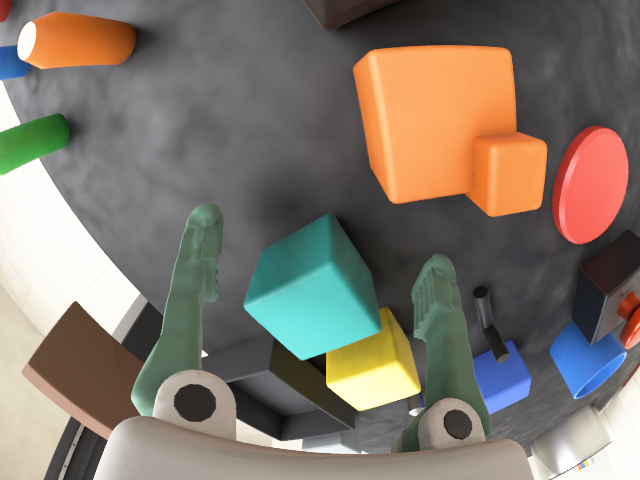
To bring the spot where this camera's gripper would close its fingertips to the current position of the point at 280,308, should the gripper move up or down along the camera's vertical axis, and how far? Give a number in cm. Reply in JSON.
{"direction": "down", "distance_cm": 2.4}

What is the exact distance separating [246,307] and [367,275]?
7.0 cm

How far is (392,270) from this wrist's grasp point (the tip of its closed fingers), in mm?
57

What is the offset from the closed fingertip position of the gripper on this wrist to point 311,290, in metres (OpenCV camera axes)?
(-0.006, 0.015, -0.021)

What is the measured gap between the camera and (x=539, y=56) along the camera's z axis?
96 millimetres

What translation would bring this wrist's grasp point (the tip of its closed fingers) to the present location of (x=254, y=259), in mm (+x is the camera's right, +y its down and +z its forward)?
(-43, 5, 32)

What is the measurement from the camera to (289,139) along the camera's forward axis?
0.131 m

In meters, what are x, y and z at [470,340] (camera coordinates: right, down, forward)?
(0.134, 0.090, 0.209)

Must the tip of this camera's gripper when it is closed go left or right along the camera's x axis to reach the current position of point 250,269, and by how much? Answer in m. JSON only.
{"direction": "left", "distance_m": 0.047}

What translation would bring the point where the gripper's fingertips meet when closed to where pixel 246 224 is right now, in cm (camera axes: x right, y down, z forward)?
(-4.5, -1.6, 2.0)

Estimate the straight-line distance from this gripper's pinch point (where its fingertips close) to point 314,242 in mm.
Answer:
9

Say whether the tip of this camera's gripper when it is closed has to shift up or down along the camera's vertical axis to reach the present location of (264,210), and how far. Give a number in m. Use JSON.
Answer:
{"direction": "up", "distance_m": 0.023}

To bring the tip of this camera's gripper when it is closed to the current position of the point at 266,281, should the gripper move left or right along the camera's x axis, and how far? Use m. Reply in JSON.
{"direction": "left", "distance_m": 0.028}

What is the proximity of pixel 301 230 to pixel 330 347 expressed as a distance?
0.212 feet

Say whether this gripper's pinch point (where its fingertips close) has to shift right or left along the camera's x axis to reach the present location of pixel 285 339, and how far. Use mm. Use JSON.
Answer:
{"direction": "left", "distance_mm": 20}

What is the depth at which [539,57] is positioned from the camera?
0.096 m

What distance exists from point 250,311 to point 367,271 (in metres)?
0.072

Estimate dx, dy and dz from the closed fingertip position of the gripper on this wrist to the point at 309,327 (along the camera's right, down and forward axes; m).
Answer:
(-0.008, 0.035, -0.009)

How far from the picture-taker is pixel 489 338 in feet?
0.585

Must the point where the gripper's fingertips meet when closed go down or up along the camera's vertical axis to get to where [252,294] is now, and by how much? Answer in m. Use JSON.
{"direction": "down", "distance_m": 0.019}
